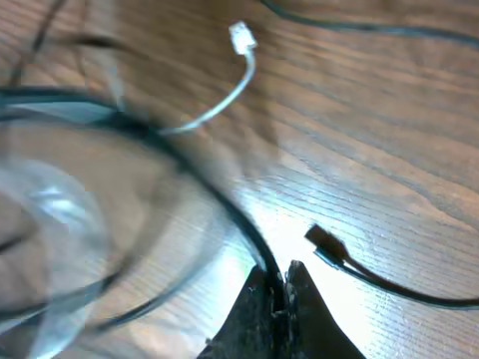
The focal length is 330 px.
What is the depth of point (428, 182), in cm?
21.1
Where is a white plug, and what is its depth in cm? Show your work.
Pixel: (243, 41)
Endpoints: (233, 24), (248, 51)
Apparent span = sqrt((248 - 233)**2 + (51 - 24)**2) = 31 px
Actual span ~ 2.3 cm
Depth = focal length * actual span / apparent span = 330 * 2.3 / 31 = 24.5 cm
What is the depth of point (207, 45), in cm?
25.1
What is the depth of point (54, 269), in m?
0.37
